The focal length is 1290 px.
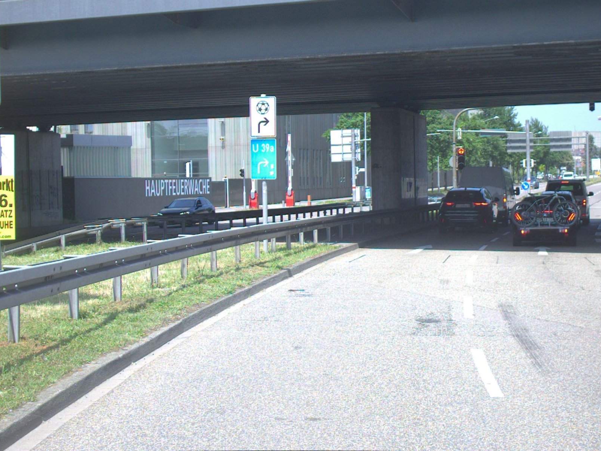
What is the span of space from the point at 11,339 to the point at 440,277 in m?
12.5

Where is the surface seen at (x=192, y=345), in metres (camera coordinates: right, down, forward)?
(-1.12, 1.24, 13.35)

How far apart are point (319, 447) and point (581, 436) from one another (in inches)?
74.1

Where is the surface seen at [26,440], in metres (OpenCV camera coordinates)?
(-1.71, 1.33, 8.02)

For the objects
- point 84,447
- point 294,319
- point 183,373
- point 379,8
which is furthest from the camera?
point 379,8

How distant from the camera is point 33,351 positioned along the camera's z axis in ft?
37.8

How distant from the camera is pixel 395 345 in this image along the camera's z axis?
13.6m

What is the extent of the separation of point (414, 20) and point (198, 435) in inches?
996

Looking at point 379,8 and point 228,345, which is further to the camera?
point 379,8

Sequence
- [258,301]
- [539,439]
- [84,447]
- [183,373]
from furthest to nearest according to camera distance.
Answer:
[258,301]
[183,373]
[539,439]
[84,447]

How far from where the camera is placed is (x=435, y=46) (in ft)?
107

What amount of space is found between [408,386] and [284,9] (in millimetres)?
24232

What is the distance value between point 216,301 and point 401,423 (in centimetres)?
762

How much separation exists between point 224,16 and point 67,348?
2378 centimetres

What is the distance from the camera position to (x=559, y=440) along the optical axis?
8.53m

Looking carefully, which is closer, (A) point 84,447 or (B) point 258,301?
(A) point 84,447

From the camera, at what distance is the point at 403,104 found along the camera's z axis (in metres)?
52.5

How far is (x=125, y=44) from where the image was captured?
36.0 meters

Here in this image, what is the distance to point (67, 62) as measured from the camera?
3660 centimetres

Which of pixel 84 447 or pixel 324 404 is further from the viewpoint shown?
pixel 324 404

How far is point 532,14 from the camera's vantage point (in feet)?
104

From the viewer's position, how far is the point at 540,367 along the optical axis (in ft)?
39.4

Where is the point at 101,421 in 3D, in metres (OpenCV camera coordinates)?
(-1.38, 1.35, 8.92)
